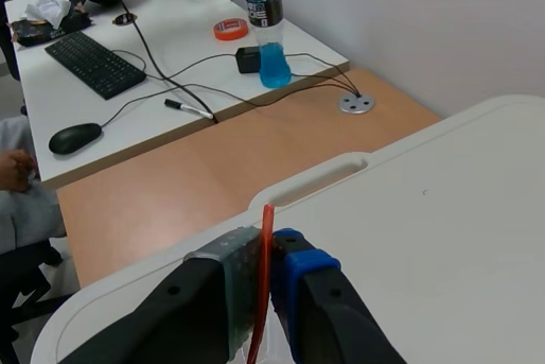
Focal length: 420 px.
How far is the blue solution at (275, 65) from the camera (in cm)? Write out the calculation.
Actual span ≈ 5.7 cm
Endpoints: (261, 65), (287, 65)
Span in the image = 287 - 261 = 26 px
Depth = focal length × actual span / span in the image = 420 × 5.7 / 26 = 92.1 cm
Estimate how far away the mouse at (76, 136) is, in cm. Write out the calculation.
Actual span ≈ 10.1 cm
Endpoints: (51, 149), (99, 125)
Span in the image = √((99 - 51)² + (149 - 125)²) = 54 px
Depth = focal length × actual span / span in the image = 420 × 10.1 / 54 = 78.6 cm
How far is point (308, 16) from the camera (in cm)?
103.1
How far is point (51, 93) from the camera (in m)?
0.98
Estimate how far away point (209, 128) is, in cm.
83.9
